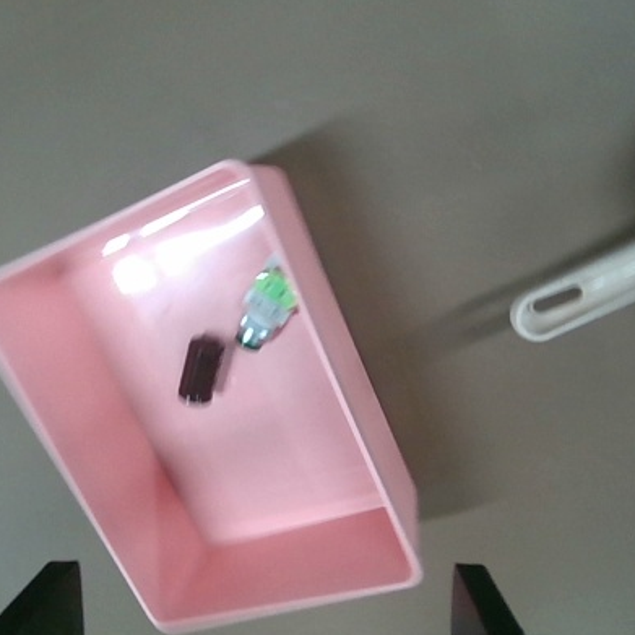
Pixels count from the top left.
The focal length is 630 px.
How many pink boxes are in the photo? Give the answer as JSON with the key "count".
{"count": 1}
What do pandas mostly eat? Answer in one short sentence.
Giant pandas mostly eat bamboo.
Given the gripper's current pointing direction, how far ahead of the fingertips is the component at (262, 306), in mm?
Something like 321 millimetres.
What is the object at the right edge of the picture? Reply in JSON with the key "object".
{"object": "white handle with a slot near its end"}
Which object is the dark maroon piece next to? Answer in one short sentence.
The dark maroon piece is next to the small clear and green item.
